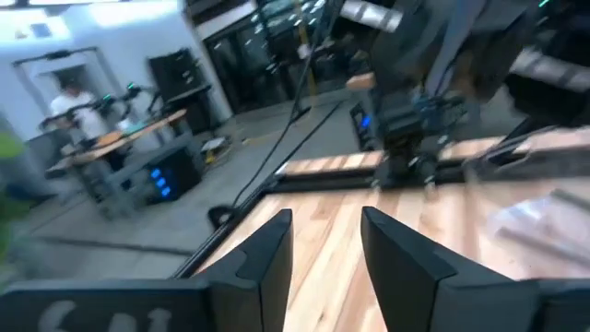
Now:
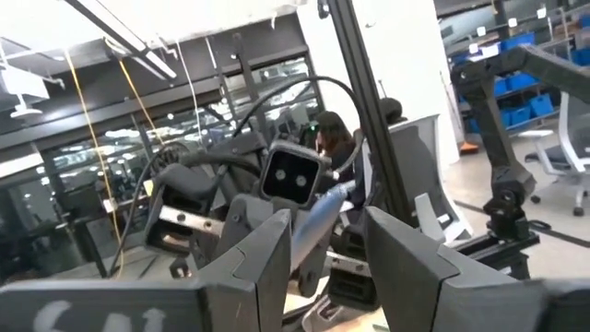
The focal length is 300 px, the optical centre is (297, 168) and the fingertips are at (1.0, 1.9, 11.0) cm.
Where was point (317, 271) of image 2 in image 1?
[500, 74]
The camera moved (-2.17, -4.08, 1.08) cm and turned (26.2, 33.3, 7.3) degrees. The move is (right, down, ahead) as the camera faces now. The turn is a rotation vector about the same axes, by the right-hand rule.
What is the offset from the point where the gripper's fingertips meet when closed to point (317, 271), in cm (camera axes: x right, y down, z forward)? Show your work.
Same point in image 1: (500, 74)
Lens distortion: small
With the camera's turn undone = (500, 74) rotated by (-26.2, -33.3, -7.3) degrees = (294, 211)
Disparity in y = 211 − 271 = -60 px
Pixels from centre = 211 − 168 = 43 px
Depth = (focal length × move down − pixels from centre × move ahead) / disparity = (300 × (-4.08) − 43 × 1.08) / (-60) = (-1224 − 46.44) / (-60) = -1270.44 / (-60) = 21.2 cm
Right of the camera = (x − centre x) × depth / focal length = (317 − 297) × 21.2 / 300 = 1.4 cm
Down from the camera = (y − centre y) × depth / focal length = (271 − 168) × 21.2 / 300 = 7.3 cm
From the fingertips = (right, down, depth) − fingertips = (1.4, 7.3, 21.2) − (1.0, 1.9, 11.0) = (0.4, 5.4, 10.2) cm
Between the fingers? no
